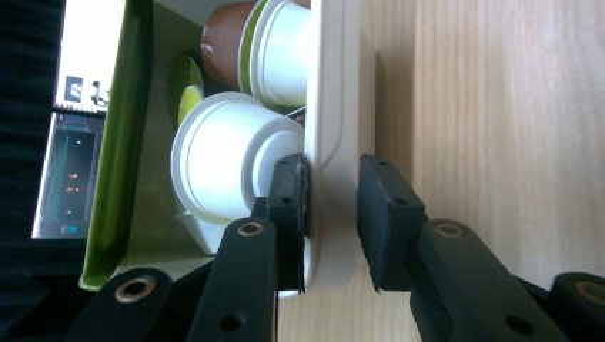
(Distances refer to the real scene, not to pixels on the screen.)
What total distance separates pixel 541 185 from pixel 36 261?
181.2 cm

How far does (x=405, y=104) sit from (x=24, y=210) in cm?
176.7

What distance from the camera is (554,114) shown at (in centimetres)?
9.5

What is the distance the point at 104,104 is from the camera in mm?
1576

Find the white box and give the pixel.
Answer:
[336,107]

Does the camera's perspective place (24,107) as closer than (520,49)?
No

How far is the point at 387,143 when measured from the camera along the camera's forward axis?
163mm

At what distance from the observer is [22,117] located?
4.614 feet

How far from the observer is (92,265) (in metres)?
0.130

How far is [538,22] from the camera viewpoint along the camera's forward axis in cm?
10.2

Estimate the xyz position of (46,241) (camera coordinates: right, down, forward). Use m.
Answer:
(-1.145, 0.314, 1.373)

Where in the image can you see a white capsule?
(229,156)

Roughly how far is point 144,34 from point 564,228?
19.2cm

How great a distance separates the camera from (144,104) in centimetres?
16.3

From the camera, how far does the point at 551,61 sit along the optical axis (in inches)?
3.82

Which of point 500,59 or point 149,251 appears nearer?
point 500,59

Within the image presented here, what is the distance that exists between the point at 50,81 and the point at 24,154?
1.208 feet

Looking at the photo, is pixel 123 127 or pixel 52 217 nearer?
pixel 123 127

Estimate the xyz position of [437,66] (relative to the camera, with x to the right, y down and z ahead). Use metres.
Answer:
(0.061, -0.047, 0.139)
